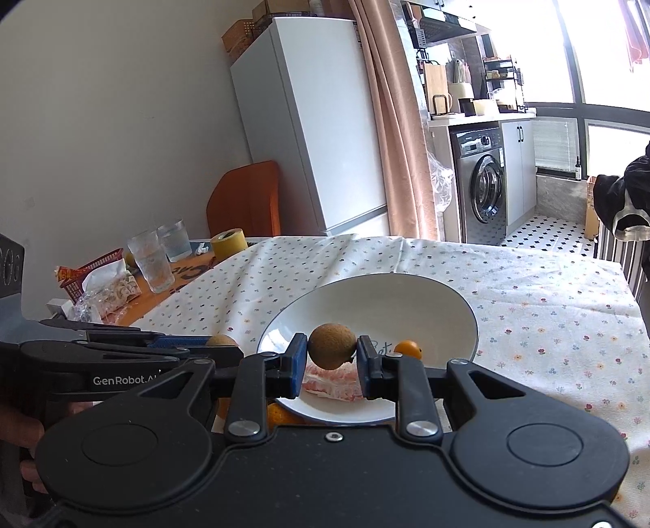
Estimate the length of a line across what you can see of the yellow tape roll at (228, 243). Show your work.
Physical size ≈ 7.7 cm
Opposite edges: (213, 251), (244, 235)
Apparent size = √((244 − 213)² + (251 − 235)²) = 35 px
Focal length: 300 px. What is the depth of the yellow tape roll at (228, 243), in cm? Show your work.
Depth = focal length × physical size ÷ apparent size = 300 × 7.7 ÷ 35 = 66.0 cm
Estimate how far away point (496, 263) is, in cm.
39.0
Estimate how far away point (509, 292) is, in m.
0.324
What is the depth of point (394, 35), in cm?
99.8
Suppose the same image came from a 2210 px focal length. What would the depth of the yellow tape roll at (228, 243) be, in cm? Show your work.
Depth = focal length × physical size ÷ apparent size = 2210 × 7.7 ÷ 35 = 486.2 cm
